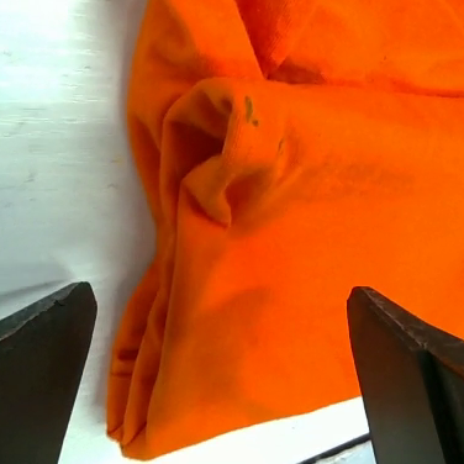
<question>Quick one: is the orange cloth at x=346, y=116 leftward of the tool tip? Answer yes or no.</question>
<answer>no</answer>
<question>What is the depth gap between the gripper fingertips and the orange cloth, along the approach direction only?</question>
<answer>1.2 inches</answer>
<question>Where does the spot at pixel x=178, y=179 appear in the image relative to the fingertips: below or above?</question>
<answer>above</answer>
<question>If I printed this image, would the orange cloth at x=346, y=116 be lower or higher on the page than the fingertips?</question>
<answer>higher</answer>
